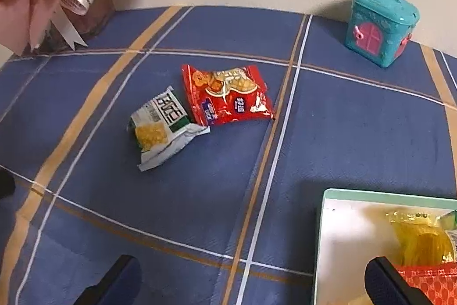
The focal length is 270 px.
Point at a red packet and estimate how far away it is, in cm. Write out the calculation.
Location: (227, 95)
Endpoints: (224, 70), (231, 122)
Apparent size = √((231 - 224)² + (122 - 70)²) = 52 px
True size ≈ 4.8 cm
Depth = focal length × true size / apparent size = 270 × 4.8 / 52 = 24.9 cm
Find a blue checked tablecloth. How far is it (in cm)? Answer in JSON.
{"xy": [356, 132], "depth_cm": 24.7}
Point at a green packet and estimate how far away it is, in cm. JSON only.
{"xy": [164, 128], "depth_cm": 22.5}
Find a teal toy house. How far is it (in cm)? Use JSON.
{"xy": [380, 27], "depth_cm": 26.1}
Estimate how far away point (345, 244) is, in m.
0.193
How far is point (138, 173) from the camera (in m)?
0.231
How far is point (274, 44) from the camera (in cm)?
32.0
